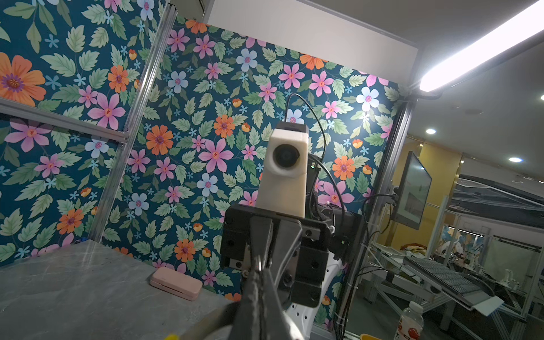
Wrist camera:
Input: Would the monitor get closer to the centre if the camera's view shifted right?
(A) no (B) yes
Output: (B) yes
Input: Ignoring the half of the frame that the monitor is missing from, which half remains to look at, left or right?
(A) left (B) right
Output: (B) right
